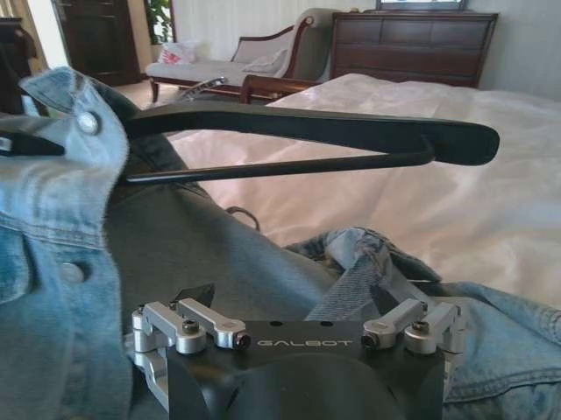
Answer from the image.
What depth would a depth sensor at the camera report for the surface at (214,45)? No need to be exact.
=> 386 centimetres
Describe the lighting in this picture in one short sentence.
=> The room is lit by soft light, with the bedding looking bright and the gripper in the foreground darker.
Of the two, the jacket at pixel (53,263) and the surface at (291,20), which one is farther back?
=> The surface at (291,20)
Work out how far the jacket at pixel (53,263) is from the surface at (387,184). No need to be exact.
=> 45 centimetres
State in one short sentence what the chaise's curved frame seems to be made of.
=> The frame seems to be made of dark, reddish-brown wood.
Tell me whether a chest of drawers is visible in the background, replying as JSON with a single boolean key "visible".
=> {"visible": true}
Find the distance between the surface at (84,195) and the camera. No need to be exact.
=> 22 centimetres
